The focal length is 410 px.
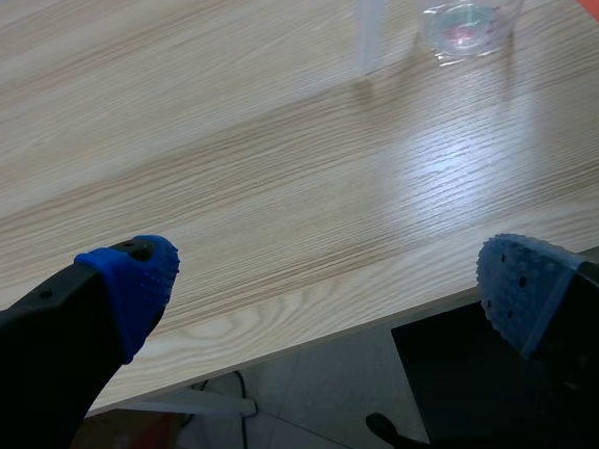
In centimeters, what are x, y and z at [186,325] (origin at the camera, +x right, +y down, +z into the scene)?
(-8.2, 7.4, 29.3)

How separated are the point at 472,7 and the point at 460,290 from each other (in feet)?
0.66

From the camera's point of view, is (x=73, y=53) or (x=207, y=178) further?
(x=73, y=53)

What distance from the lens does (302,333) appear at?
0.887 feet

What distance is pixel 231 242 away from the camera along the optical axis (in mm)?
315

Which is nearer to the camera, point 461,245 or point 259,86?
point 461,245

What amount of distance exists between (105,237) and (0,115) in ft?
0.82

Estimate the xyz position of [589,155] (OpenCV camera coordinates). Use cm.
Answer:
(19.4, -4.6, 27.4)

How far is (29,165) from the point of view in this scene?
16.30 inches

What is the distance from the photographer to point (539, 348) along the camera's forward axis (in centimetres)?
9.0

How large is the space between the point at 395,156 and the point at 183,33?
0.933 feet

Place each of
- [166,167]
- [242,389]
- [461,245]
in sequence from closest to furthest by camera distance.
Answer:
1. [461,245]
2. [166,167]
3. [242,389]

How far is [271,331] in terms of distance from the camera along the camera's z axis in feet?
0.91

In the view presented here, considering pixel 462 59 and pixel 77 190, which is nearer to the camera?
pixel 462 59

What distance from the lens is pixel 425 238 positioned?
0.28 m

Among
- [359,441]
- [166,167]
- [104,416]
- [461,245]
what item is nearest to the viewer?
[461,245]

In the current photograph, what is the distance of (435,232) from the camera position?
27.8cm

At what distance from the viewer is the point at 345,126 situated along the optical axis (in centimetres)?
33.5

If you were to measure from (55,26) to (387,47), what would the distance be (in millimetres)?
427

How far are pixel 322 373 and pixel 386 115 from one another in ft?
2.49

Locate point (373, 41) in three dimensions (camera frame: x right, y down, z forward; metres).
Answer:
(0.057, -0.141, 0.318)

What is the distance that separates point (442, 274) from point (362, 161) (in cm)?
10.6

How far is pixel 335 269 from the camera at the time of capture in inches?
11.18
